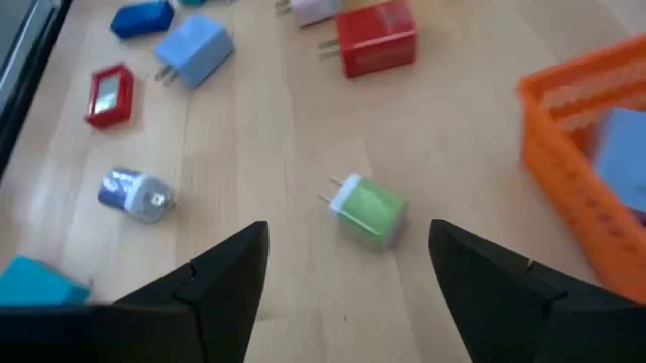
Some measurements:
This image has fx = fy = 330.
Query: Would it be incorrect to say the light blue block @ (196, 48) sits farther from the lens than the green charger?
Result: No
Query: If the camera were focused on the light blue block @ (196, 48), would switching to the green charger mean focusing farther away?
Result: No
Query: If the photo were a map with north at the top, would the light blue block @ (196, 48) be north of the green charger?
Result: Yes
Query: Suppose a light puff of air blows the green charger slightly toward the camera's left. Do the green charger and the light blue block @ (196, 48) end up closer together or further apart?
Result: Closer together
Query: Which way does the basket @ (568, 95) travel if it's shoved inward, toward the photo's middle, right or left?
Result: Left
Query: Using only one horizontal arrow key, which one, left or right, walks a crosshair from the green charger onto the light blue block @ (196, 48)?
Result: Left
